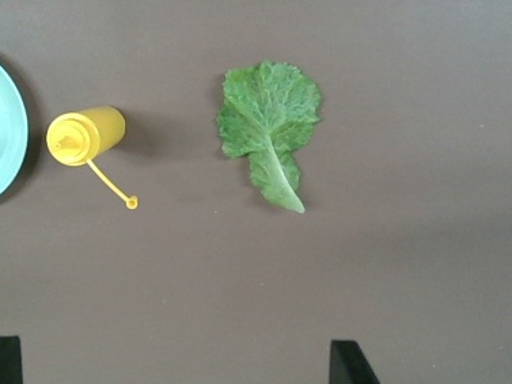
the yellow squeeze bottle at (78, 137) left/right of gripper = Left
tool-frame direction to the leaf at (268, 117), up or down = Up
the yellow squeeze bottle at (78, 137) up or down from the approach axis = Up
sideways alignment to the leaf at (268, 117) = Right by 7.4 centimeters
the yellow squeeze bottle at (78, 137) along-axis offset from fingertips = 30.2 centimeters
